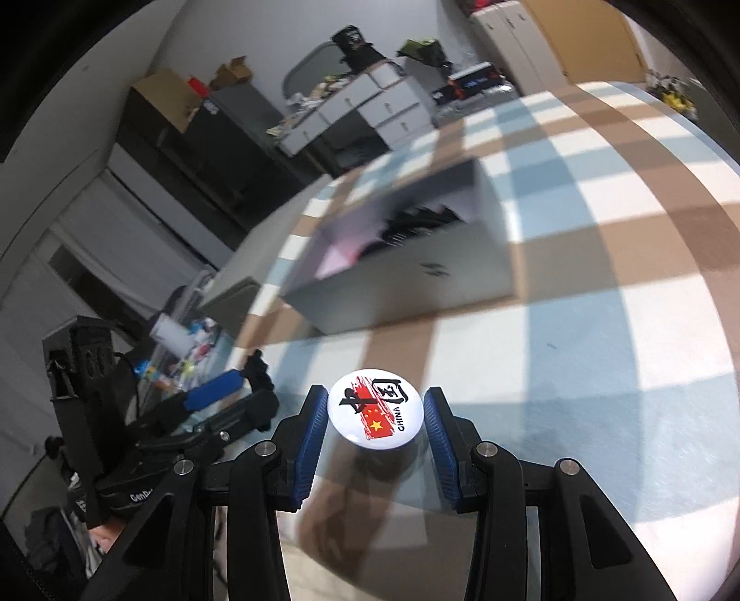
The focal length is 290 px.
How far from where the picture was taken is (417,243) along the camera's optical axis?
158 mm

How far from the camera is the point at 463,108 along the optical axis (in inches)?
40.72

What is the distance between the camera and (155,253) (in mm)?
2500

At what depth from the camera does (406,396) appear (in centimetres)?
12.5

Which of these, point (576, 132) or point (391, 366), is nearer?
point (391, 366)

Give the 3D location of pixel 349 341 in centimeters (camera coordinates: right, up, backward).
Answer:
(-2.5, -1.9, -25.3)

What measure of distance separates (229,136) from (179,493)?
2.273 meters

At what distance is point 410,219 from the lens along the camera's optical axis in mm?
223

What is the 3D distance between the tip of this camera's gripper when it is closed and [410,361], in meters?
0.071

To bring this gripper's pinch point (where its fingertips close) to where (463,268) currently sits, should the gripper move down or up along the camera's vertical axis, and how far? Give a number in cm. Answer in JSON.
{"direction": "up", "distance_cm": 6.8}

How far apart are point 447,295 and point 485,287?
0.026m

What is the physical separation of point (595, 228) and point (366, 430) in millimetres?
200

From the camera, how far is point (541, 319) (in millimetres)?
150

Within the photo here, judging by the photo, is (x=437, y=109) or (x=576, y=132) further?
(x=437, y=109)

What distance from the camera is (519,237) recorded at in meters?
0.197

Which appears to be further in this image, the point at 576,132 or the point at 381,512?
the point at 576,132

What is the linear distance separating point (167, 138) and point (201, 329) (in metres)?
2.072

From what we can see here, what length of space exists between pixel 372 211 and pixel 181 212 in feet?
10.128

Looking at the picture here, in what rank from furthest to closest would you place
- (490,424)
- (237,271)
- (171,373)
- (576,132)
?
(171,373) > (237,271) > (576,132) > (490,424)

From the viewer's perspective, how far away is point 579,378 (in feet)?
0.379

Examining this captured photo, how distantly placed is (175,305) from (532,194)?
84.25 inches

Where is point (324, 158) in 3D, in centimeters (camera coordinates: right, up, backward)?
(-41.2, 124.9, -192.4)

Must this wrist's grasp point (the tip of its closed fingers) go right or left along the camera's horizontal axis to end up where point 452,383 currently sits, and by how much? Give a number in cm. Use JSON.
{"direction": "right", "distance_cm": 4.4}

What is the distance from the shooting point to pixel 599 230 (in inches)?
5.92

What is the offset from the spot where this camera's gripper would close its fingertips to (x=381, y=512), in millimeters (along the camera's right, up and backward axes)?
(1, -73, -8)

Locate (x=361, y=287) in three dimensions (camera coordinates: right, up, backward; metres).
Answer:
(-0.011, 0.023, -0.204)

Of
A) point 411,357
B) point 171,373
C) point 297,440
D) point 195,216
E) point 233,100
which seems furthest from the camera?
point 195,216
